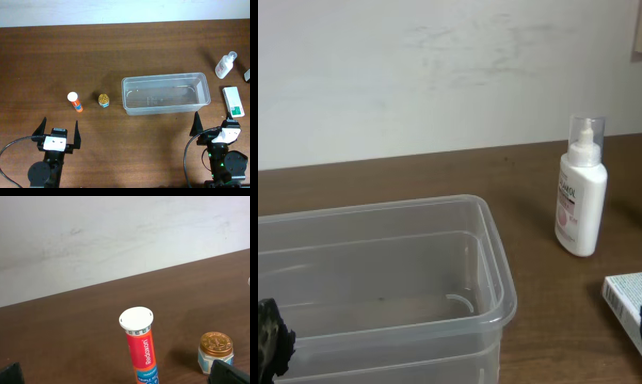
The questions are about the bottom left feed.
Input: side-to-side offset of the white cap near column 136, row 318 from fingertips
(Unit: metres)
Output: 0.017 m right
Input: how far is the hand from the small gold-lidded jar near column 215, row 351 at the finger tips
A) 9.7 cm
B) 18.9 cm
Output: B
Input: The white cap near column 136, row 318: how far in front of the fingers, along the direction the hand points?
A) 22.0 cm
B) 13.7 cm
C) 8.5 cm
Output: C
